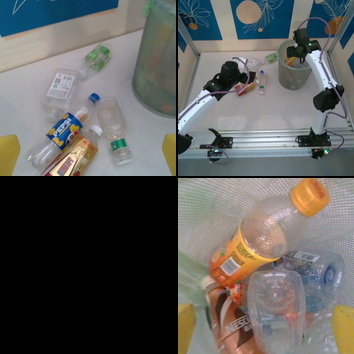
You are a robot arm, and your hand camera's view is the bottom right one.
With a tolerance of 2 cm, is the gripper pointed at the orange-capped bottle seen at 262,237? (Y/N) Y.
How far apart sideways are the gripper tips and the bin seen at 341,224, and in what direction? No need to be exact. Right: 7 cm.
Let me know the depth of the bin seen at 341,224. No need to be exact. 16 cm.
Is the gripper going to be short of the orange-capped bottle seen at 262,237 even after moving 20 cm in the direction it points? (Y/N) N.
